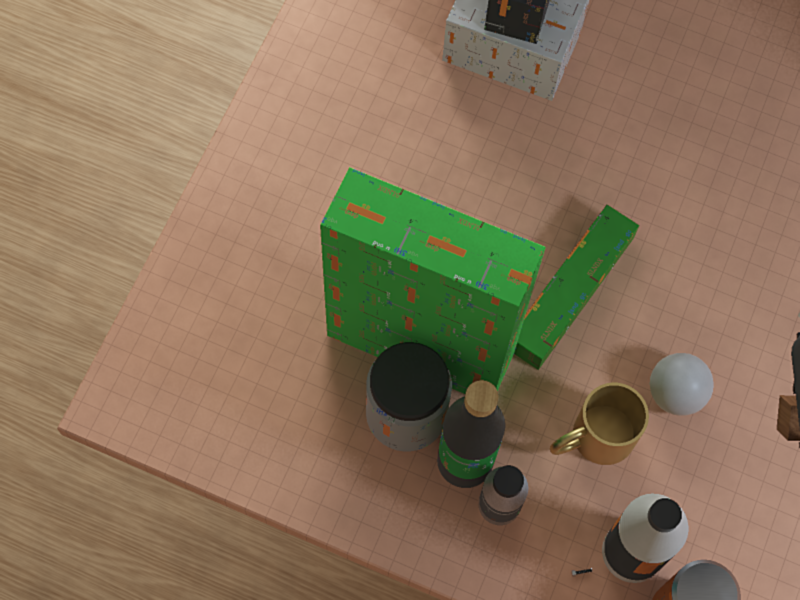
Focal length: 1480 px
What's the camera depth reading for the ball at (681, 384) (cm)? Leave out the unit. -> 154
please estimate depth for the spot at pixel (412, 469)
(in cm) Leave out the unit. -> 157
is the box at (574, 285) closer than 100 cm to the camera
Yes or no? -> No.
